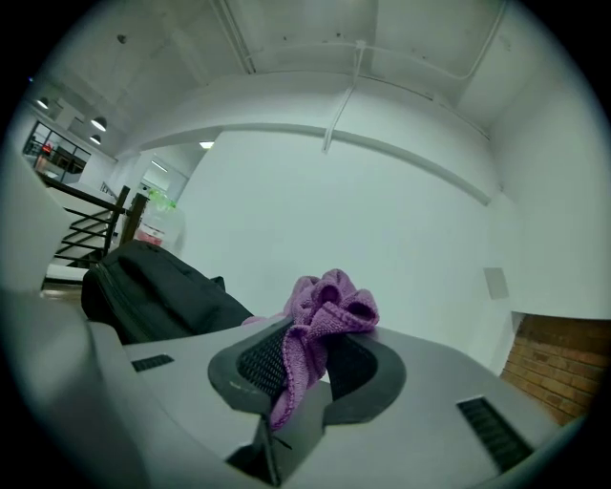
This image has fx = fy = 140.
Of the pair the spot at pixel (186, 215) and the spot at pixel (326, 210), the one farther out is the spot at pixel (186, 215).
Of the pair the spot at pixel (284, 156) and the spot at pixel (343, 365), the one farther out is the spot at pixel (284, 156).
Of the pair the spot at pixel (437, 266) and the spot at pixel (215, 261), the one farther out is the spot at pixel (215, 261).
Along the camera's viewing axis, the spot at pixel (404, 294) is 23.8 in out.
